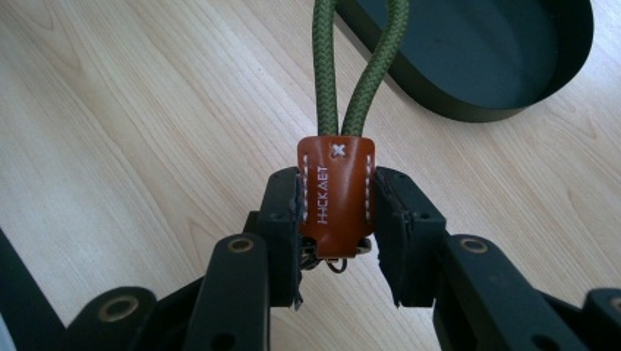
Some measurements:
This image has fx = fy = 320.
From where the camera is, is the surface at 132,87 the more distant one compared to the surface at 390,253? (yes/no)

yes

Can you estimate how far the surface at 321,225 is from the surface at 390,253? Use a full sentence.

The estimated distance from the surface at 321,225 to the surface at 390,253 is 19 millimetres.

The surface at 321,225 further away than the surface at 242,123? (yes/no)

no

